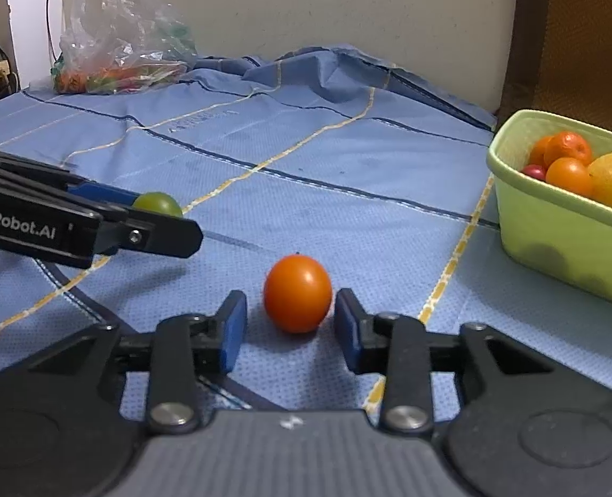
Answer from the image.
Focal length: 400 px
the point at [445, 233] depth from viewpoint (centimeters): 22.4
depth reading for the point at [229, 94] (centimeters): 49.5
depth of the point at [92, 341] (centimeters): 7.9
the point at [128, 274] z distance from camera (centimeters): 19.3
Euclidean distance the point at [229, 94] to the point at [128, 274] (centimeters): 37.4
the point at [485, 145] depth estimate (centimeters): 36.2
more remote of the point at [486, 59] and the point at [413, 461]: point at [486, 59]
